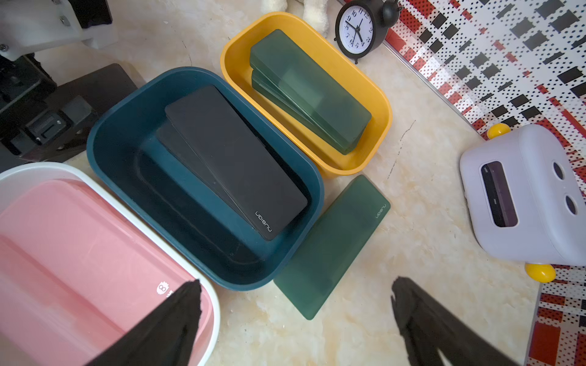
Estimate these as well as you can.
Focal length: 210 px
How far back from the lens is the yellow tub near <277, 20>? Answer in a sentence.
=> The depth is 32.5 centimetres.
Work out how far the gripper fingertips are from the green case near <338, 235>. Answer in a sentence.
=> That's about 20.8 centimetres.
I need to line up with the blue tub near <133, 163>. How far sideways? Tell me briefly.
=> Something like 21.4 centimetres left.
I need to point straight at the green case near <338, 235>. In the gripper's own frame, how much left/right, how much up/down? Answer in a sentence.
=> To center the green case near <338, 235> on the tool axis, the gripper moves 6.1 centimetres right and 10.9 centimetres down.
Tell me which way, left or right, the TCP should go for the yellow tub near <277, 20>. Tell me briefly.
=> Left, no doubt.
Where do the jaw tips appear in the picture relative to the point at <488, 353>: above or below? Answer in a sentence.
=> The jaw tips appear above the point at <488, 353> in the picture.
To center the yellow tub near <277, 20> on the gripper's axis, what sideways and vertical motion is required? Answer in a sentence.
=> It's 3.1 centimetres left and 15.3 centimetres up in the gripper's frame.
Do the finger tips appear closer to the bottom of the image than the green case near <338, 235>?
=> Yes.
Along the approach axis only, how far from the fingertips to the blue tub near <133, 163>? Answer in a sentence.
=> That'd be 18.4 centimetres.
